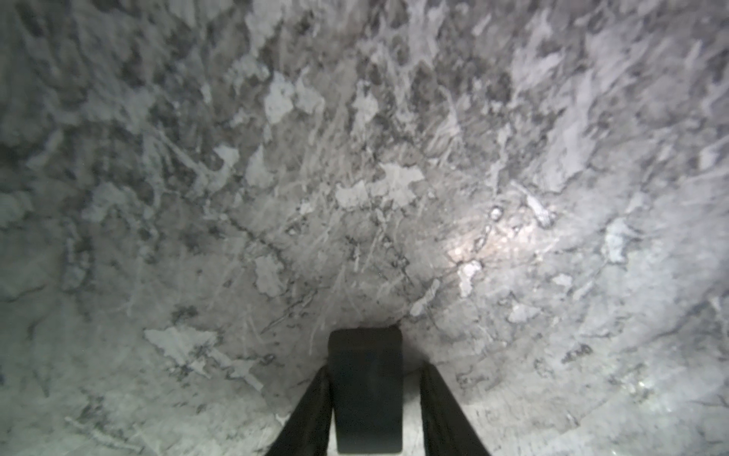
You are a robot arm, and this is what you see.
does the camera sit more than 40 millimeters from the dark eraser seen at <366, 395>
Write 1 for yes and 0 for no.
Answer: 1
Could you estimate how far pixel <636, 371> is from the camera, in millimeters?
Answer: 92 millimeters.
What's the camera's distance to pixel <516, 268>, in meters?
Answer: 0.080 meters.
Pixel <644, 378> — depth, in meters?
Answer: Approximately 0.093 meters.
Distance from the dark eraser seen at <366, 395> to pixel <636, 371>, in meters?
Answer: Around 0.098 meters, point to point.
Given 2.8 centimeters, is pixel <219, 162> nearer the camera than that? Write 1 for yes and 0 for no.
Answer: 0
